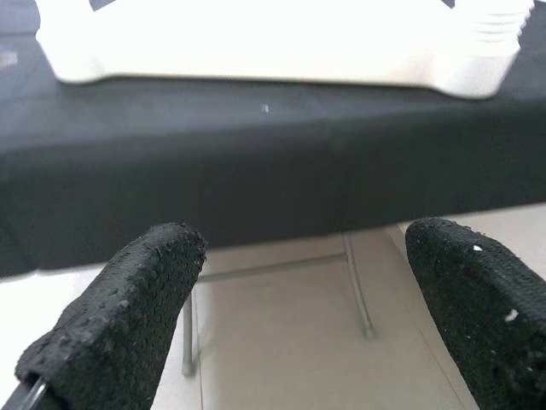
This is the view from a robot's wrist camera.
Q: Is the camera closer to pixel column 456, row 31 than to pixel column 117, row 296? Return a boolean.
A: False
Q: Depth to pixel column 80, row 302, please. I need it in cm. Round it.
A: 6 centimeters
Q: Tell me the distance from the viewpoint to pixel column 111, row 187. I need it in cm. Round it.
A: 24 centimeters
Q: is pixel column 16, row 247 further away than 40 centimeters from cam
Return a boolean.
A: False
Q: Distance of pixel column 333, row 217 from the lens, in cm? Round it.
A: 30 centimeters
